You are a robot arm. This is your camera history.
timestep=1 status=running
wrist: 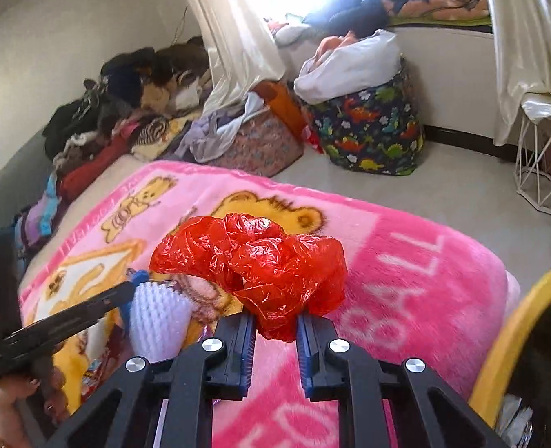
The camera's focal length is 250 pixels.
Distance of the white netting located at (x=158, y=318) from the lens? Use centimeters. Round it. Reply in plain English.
I'd say 18 cm.
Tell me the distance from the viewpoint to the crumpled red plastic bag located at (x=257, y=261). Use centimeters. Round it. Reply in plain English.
Maybe 11 cm.
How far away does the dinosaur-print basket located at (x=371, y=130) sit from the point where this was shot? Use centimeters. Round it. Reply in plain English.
It's roughly 90 cm from the lens.
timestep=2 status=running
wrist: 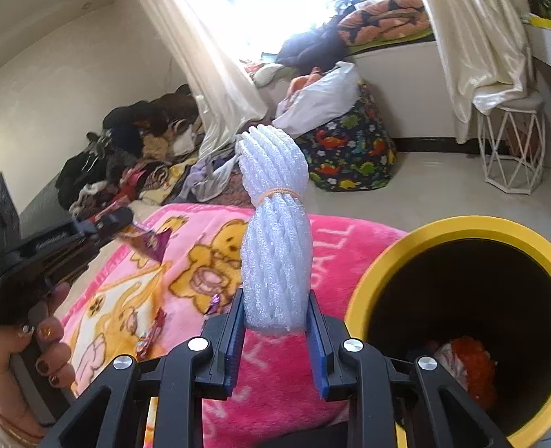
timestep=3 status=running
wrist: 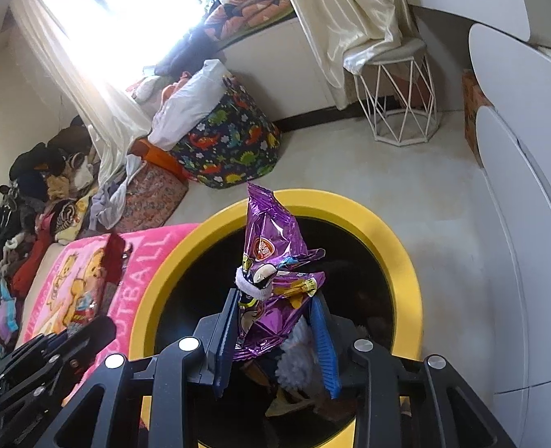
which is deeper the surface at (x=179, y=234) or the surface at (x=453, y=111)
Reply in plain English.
The surface at (x=453, y=111) is further.
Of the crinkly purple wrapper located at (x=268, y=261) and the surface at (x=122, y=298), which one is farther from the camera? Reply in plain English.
I'd go with the surface at (x=122, y=298).
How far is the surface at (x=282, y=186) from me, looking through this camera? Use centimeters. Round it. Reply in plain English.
Maybe 116 cm.
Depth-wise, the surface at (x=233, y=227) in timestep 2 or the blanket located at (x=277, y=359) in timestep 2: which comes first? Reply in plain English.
Going with the blanket located at (x=277, y=359) in timestep 2.
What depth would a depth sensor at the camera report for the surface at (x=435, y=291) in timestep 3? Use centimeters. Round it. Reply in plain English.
Approximately 57 cm.
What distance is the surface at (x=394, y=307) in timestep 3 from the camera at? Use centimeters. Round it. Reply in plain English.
Maybe 14 cm.
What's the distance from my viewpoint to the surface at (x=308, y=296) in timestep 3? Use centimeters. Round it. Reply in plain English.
About 11 cm from the camera.
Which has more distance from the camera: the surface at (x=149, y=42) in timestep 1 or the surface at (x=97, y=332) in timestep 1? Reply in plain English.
That would be the surface at (x=149, y=42) in timestep 1.
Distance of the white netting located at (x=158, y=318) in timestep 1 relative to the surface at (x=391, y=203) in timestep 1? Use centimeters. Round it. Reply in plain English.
Close to 95 cm.
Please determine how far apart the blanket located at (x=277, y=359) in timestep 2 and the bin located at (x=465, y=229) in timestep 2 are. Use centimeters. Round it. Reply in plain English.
Roughly 27 cm in a straight line.
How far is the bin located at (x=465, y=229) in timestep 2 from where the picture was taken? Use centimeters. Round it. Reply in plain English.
It's about 23 cm away.
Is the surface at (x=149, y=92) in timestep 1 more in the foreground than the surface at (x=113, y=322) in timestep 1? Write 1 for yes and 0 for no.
0
